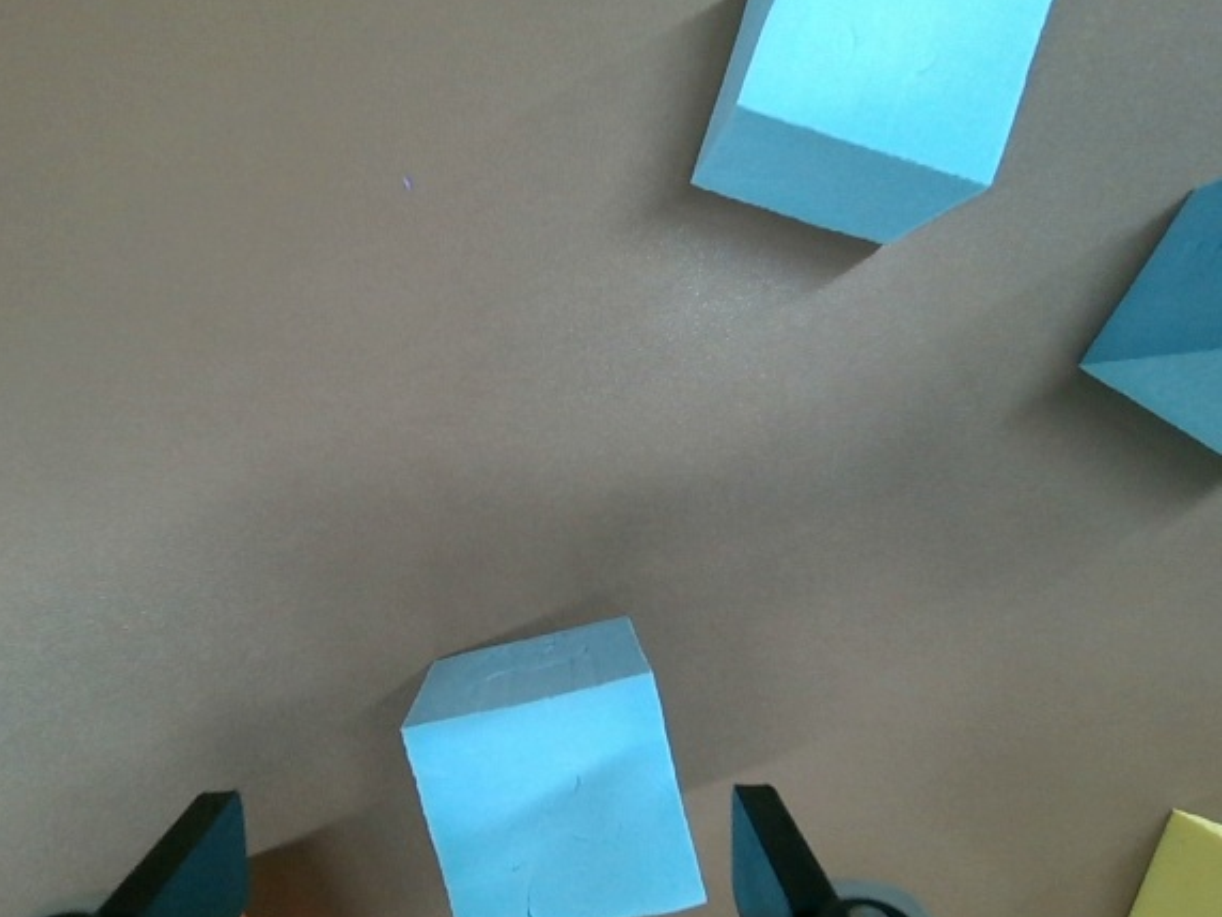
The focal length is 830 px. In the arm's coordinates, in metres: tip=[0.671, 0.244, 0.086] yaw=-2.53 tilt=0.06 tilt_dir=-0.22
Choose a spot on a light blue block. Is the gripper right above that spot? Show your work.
Light blue block: at (1158, 349)
Where the gripper would land: (501, 744)
Gap right in the image ≈ 0.171 m
Gap up in the image ≈ 0.094 m
Image right, in the arm's axes = (cos(yaw), sin(yaw)) = (cos(-2.53), sin(-2.53)) = (-0.819, -0.574)
Image up, in the arm's axes = (-sin(yaw), cos(yaw)) = (0.574, -0.819)
Move = gap right · image right + gap up · image up = 0.171 · (-0.819, -0.574) + 0.094 · (0.574, -0.819) = (-0.086, -0.175) m
New position = tip + move = (0.671, 0.244) + (-0.086, -0.175) = (0.585, 0.069) m
Distance to move = √((-0.086)² + (-0.175)²) = 0.195 m
Lined up (within 0.02 m)? 0.195 ≥ 0.02, so no
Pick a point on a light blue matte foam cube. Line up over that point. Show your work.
Light blue matte foam cube: at (535, 738)
Where the gripper would land: (501, 744)
Gap right in the image ≈ 0.008 m
Gap up in the image ≈ 0.001 m
Image right, in the arm's axes = (cos(yaw), sin(yaw)) = (cos(-2.53), sin(-2.53)) = (-0.819, -0.574)
Image up, in the arm's axes = (-sin(yaw), cos(yaw)) = (0.574, -0.819)
Move = gap right · image right + gap up · image up = 0.008 · (-0.819, -0.574) + 0.001 · (0.574, -0.819) = (-0.006, -0.005) m
New position = tip + move = (0.671, 0.244) + (-0.006, -0.005) = (0.665, 0.239) m
Distance to move = √((-0.006)² + (-0.005)²) = 0.008 m
Lined up to begin with (within 0.02 m)? 0.008 < 0.02, so yes
